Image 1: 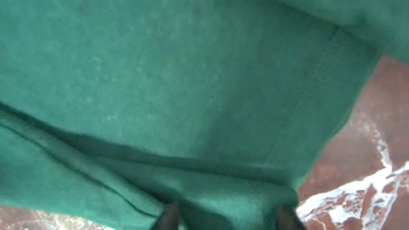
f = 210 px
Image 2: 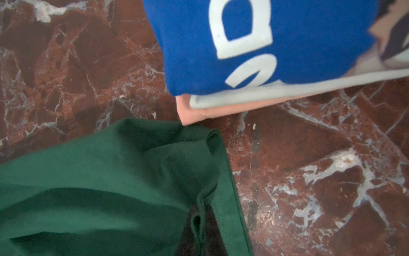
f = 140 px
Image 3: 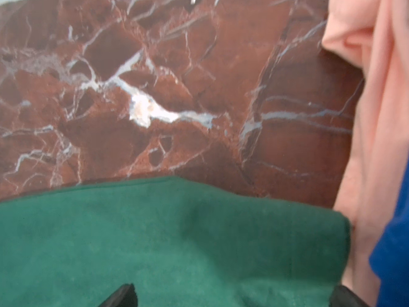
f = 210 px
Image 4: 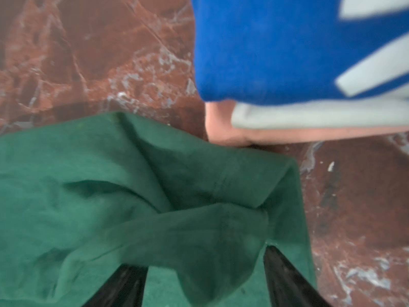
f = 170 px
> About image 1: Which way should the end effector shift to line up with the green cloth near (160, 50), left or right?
Left.
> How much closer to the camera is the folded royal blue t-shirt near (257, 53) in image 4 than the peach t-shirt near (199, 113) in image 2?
8.1 cm.
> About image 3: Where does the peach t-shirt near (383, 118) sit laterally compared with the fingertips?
7.0 cm right.
